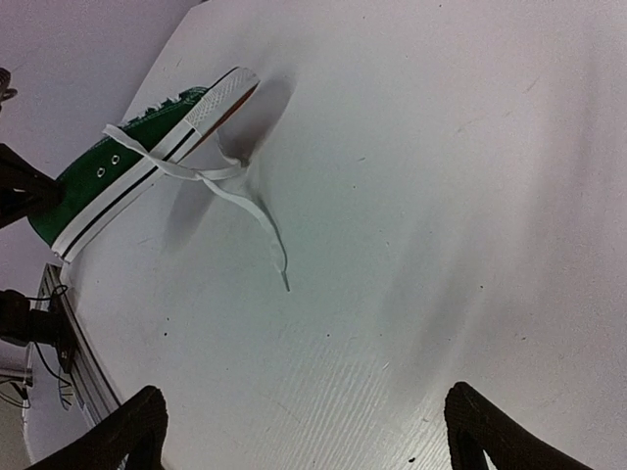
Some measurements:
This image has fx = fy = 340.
| farther target (pixel 573,148, pixel 117,149) | Pixel 117,149. |
| pixel 111,131/pixel 134,38 farther from lens | Pixel 134,38. |
| estimated 3D distance, pixel 582,374 to pixel 134,38 | 90.7 cm. |
